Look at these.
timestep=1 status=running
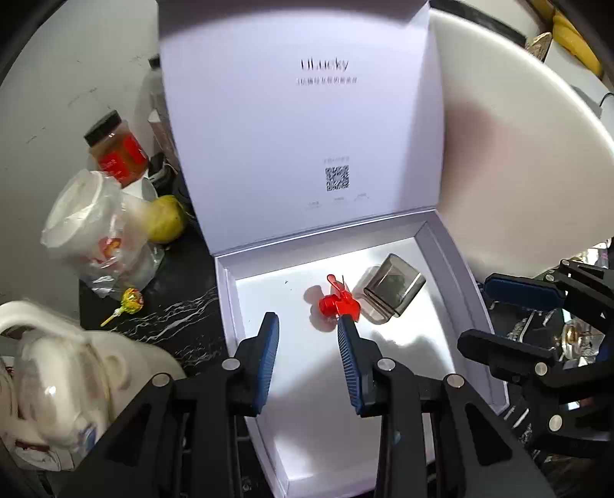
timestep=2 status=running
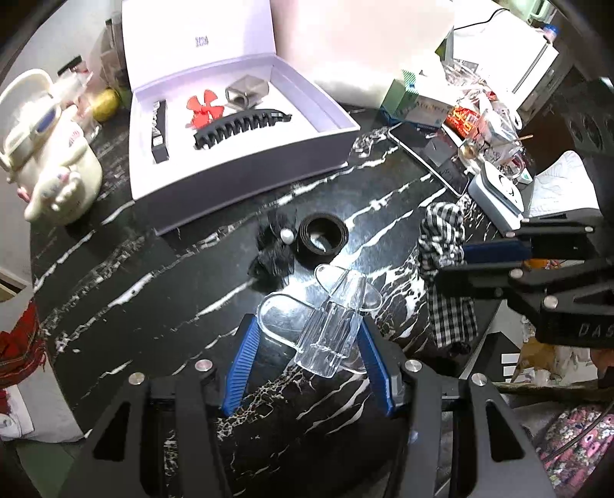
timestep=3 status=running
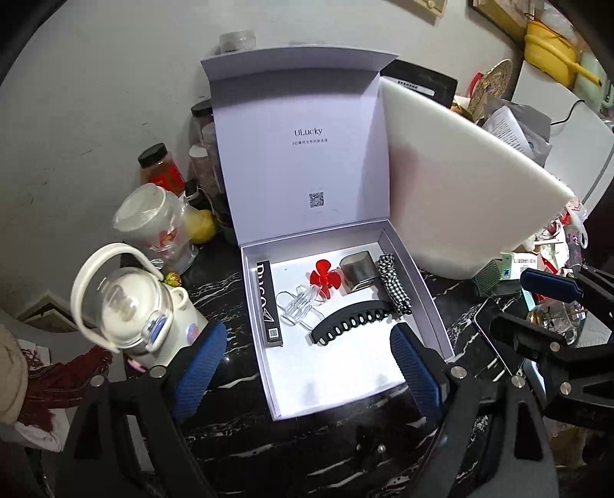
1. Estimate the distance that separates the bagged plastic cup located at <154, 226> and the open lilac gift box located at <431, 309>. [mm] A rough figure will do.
377
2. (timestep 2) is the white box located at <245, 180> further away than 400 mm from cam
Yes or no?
no
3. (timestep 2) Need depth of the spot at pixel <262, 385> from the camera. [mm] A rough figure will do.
168
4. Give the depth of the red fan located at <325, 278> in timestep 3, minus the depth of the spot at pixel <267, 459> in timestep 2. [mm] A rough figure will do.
176
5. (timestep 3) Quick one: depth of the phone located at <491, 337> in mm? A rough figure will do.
282
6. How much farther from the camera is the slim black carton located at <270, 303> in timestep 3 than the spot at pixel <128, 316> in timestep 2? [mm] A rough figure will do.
133
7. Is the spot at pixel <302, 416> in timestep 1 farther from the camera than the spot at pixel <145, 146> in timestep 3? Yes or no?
no
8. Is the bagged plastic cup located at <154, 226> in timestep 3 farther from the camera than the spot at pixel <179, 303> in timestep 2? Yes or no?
yes
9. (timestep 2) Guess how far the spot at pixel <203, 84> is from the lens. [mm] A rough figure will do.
255
